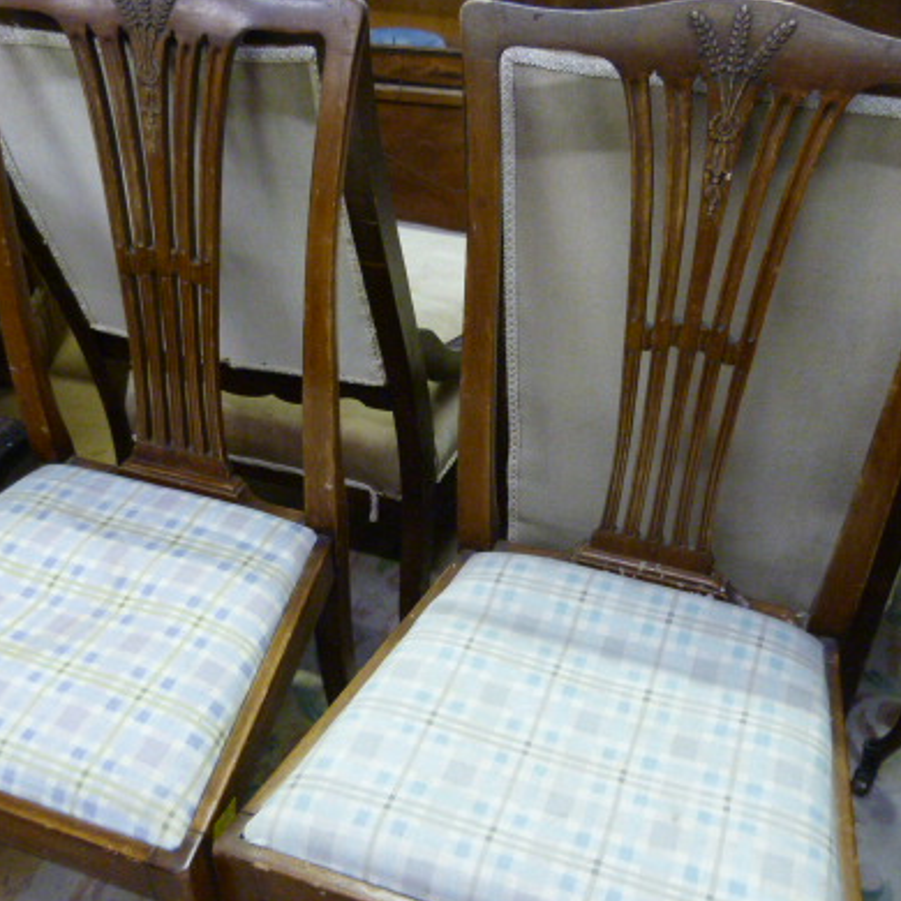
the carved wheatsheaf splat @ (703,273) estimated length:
18.3 in
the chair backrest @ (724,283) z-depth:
46.6 in
